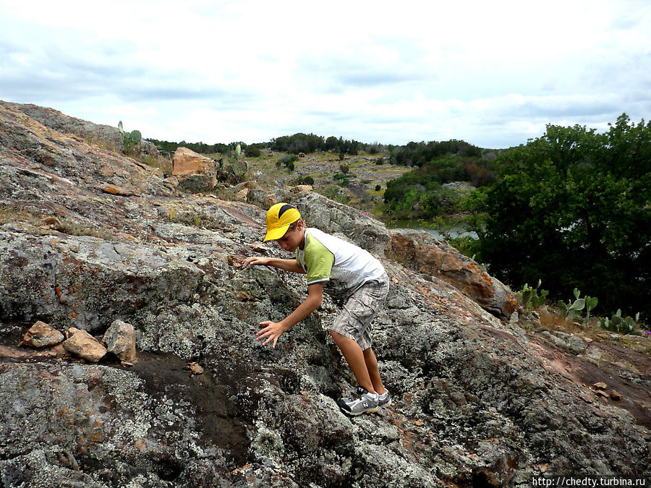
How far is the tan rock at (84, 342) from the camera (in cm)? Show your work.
Edge pixels: (67, 334), (106, 353)
Actual span ~ 29.0 cm
Apparent span = sqrt((106 - 67)**2 + (353 - 334)**2) = 43 px
Focal length ~ 400 px
Depth = focal length * actual span / apparent span = 400 * 29.0 / 43 = 269.8 cm
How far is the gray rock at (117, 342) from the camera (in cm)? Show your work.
Edge pixels: (121, 320), (121, 363)
Actual span ~ 30.6 cm
Apparent span = 363 - 320 = 43 px
Depth = focal length * actual span / apparent span = 400 * 30.6 / 43 = 284.7 cm
